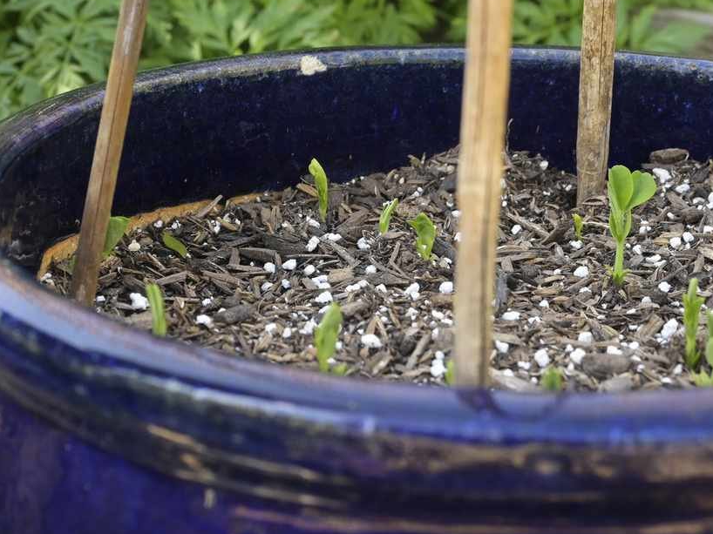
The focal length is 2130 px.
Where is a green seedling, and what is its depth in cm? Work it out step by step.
Position in the image: (623, 209)
Opposite edges: (615, 283), (631, 171)
Size in the image = sqrt((631 - 615)**2 + (283 - 171)**2) = 113 px
True size ~ 4.8 cm
Depth = focal length * true size / size in the image = 2130 * 4.8 / 113 = 90.5 cm
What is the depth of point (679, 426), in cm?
65.3
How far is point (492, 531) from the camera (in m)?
0.671
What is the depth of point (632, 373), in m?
0.816
